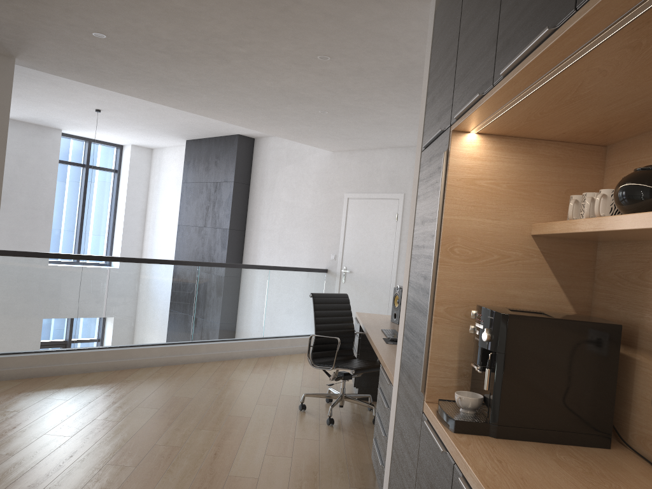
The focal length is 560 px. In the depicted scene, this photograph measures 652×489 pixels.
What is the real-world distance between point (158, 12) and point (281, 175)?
5.06 m

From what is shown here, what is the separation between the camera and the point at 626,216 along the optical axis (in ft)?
4.84

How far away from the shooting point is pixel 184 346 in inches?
237

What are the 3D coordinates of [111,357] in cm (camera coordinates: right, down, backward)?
(-207, 109, -546)

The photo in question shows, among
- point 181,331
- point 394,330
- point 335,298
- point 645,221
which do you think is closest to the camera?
point 645,221

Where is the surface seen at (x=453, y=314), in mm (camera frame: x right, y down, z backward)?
(477, 264, -2120)

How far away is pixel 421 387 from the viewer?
215cm

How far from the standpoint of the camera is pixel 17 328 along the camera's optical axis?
4.93 m

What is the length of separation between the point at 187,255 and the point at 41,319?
14.6ft

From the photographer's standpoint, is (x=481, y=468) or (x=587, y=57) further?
(x=481, y=468)

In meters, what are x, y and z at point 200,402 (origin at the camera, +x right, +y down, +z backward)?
(-1.04, 1.32, -4.70)

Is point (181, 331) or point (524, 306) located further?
point (181, 331)

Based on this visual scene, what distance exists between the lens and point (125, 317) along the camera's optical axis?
5.64 m

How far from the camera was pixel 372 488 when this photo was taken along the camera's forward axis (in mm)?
3342

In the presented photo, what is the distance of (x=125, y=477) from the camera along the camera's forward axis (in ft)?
10.4

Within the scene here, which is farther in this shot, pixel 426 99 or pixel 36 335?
pixel 36 335

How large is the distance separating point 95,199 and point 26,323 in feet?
21.1

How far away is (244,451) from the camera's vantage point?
373 centimetres

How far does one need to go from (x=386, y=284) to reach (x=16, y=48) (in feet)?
14.8

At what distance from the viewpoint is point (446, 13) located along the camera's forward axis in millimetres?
2470

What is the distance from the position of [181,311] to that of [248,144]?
11.9 feet

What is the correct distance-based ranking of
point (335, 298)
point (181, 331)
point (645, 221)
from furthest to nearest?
point (181, 331) > point (335, 298) > point (645, 221)

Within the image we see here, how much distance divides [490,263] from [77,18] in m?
3.08
